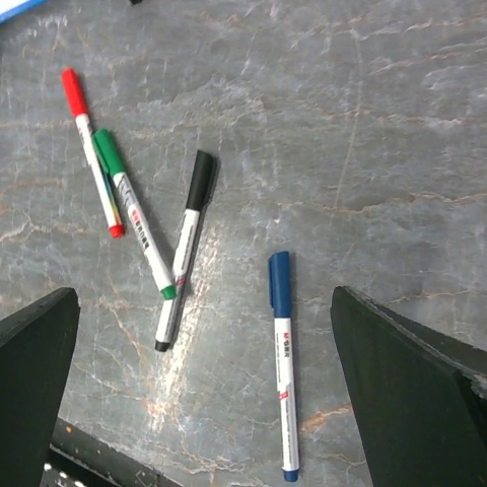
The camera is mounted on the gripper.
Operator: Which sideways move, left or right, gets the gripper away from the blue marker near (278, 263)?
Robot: left
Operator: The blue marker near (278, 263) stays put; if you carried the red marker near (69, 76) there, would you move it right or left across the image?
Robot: right
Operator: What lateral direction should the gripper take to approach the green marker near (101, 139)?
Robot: left
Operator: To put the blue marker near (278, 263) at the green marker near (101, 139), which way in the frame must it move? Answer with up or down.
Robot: up
